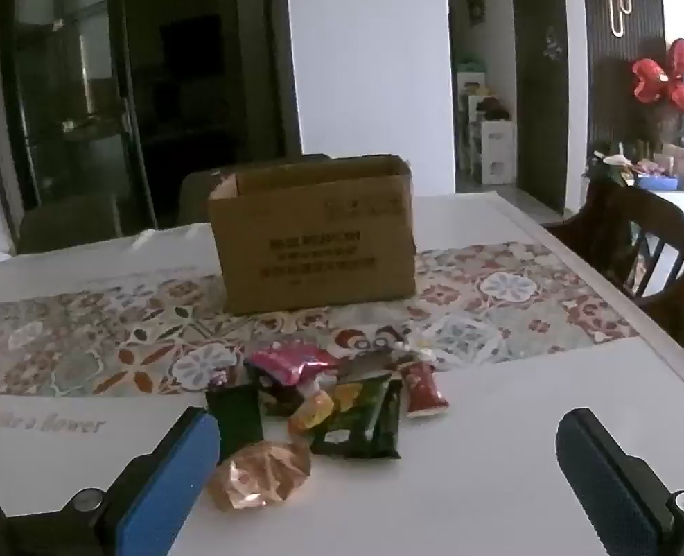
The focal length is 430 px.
The distance between the lens and the spot at pixel <140, 473> is 8 cm.
Relative to the camera, the spot at pixel <540, 82> sits at a depth of 285 cm.
The spot at pixel <59, 168> has a depth from the camera of 171 cm.
The depth at the spot at pixel <512, 273> is 55 cm.
